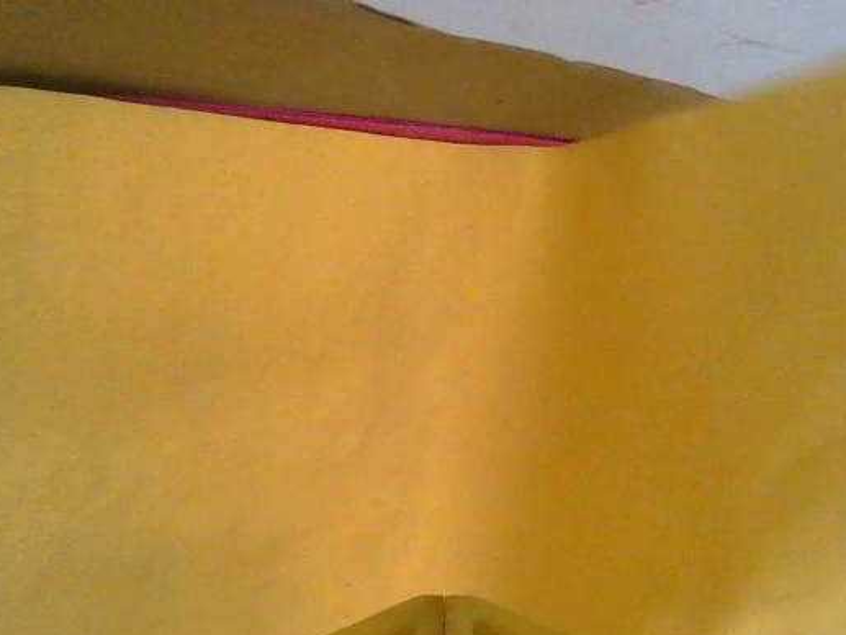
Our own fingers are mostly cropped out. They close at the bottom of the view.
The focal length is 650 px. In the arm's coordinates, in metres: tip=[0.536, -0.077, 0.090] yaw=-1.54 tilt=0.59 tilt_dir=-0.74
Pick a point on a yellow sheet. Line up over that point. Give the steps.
Yellow sheet: at (261, 383)
Spot straight below the gripper: (341, 543)
Error right in the image ~ -0.017 m
Error up in the image ~ 0.036 m
Image right, in the arm's axes = (cos(yaw), sin(yaw)) = (cos(-1.54), sin(-1.54)) = (0.031, -1.000)
Image up, in the arm's axes = (-sin(yaw), cos(yaw)) = (1.000, 0.031)
Move = error right * image right + error up * image up = -0.017 * (0.031, -1.000) + 0.036 * (1.000, 0.031) = (0.035, 0.018) m
Target = tip + move = (0.536, -0.077) + (0.035, 0.018) = (0.571, -0.059) m
Distance to move = sqrt(0.035**2 + 0.018**2) = 0.039 m
Lined up before the move (within 0.02 m)? 0.039 >= 0.02, so no
